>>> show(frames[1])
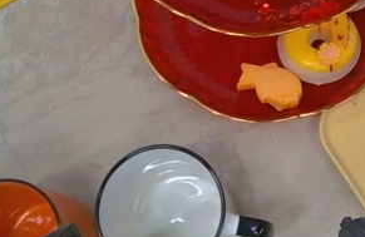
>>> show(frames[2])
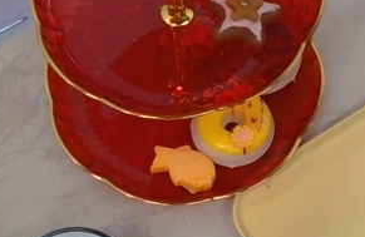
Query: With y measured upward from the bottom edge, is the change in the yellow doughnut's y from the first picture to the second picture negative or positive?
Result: negative
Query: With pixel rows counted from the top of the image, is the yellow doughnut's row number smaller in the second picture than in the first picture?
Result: no
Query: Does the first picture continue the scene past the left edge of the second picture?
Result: yes
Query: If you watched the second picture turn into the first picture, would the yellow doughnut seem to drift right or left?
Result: right
